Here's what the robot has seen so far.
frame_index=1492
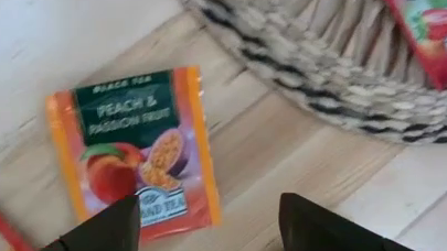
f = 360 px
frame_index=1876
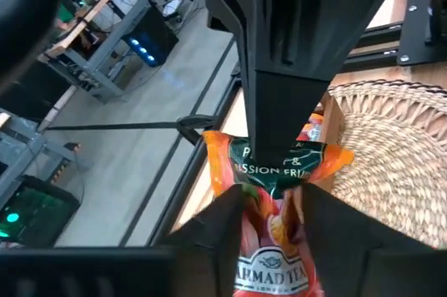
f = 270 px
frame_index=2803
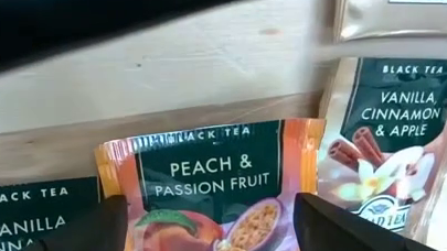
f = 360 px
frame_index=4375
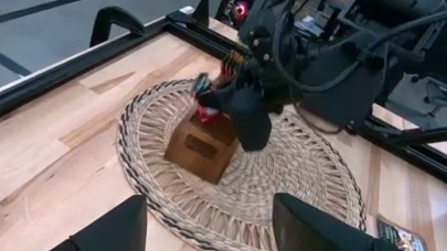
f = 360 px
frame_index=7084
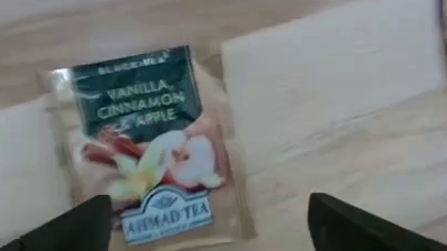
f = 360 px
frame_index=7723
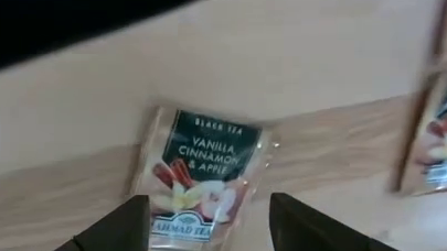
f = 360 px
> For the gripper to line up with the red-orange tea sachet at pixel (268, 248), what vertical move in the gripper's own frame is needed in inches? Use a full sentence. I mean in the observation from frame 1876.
Relative to where the jaws point in the wrist view, the red-orange tea sachet at pixel (268, 248) is 0.4 in down.
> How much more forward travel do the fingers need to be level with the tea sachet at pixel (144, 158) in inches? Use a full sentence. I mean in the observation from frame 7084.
Along the gripper's pointing direction, the tea sachet at pixel (144, 158) lies ahead of the fingertips by 1.2 in.
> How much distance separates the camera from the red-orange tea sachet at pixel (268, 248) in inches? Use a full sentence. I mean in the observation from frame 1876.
The range from the camera to the red-orange tea sachet at pixel (268, 248) is 3.7 in.
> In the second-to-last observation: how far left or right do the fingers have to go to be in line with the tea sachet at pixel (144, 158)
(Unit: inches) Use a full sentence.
In the left-right direction, the tea sachet at pixel (144, 158) is displaced from the claw by 0.9 in left.
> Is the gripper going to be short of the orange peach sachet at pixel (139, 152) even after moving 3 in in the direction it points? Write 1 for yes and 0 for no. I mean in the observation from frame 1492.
0
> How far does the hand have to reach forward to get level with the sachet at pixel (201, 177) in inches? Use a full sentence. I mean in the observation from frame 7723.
The axial distance from the jaws to the sachet at pixel (201, 177) is 2.6 in.
